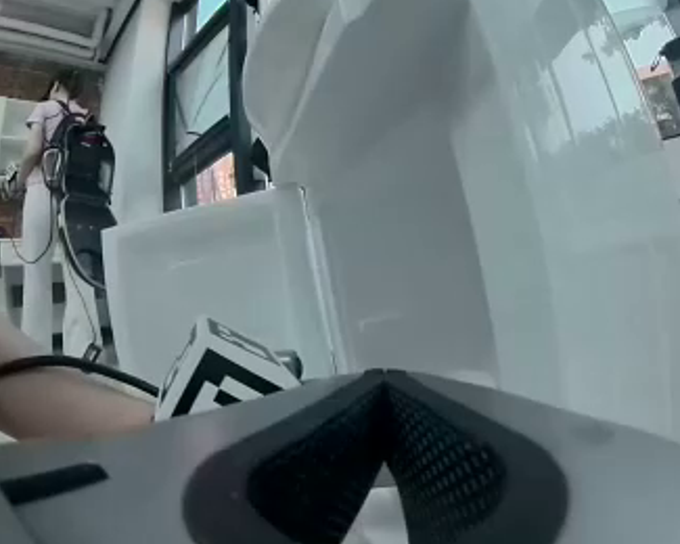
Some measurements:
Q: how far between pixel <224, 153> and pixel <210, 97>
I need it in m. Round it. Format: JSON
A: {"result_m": 0.36}
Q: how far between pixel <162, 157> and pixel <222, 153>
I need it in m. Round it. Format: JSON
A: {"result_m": 0.69}
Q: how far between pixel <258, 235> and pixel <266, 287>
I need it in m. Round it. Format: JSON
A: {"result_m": 0.07}
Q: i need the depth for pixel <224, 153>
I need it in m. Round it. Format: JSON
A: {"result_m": 1.71}
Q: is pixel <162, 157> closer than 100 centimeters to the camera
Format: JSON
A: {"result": false}
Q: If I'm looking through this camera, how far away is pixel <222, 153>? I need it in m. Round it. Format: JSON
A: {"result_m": 1.71}
